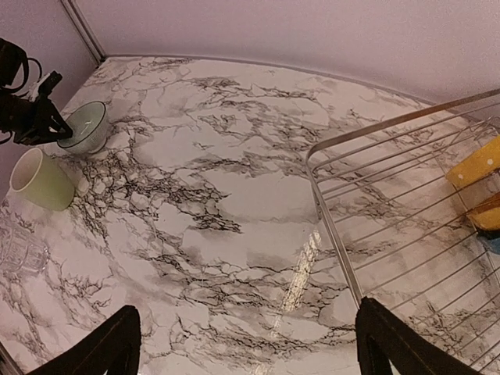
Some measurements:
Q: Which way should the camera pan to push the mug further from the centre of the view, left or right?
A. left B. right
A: B
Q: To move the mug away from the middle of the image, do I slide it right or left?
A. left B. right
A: A
